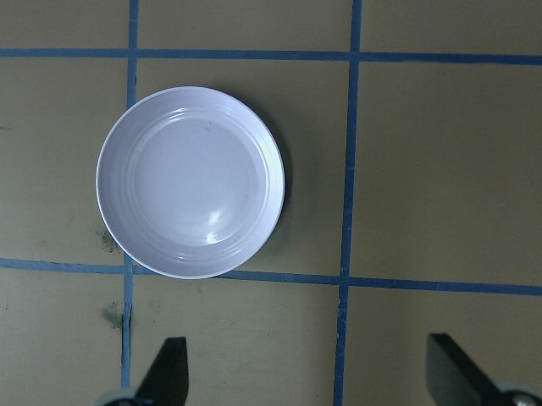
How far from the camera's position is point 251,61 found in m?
0.42

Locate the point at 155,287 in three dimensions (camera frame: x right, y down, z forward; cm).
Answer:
(-13.6, 9.8, 44.3)

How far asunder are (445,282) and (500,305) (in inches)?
2.43

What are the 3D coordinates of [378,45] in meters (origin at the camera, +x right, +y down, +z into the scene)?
(0.108, -0.164, 0.413)

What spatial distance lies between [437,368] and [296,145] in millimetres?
314

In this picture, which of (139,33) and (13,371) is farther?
(13,371)

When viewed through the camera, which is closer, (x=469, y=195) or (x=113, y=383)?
(x=469, y=195)

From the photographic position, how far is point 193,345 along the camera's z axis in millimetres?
442

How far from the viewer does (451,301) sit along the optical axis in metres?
0.42

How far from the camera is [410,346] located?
0.42 meters

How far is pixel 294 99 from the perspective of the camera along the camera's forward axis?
1.385ft

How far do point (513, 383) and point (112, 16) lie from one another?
23.38 inches

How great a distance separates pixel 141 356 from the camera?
448mm

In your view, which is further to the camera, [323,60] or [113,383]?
[113,383]

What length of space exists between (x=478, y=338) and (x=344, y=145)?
0.25 metres

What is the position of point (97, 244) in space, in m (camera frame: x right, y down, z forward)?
(-0.203, 0.051, 0.446)

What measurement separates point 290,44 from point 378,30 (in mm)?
94

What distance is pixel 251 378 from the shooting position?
1.439 ft

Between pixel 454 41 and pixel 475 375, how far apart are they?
1.268 ft

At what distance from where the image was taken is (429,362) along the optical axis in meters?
0.14

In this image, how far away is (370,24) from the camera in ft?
1.35
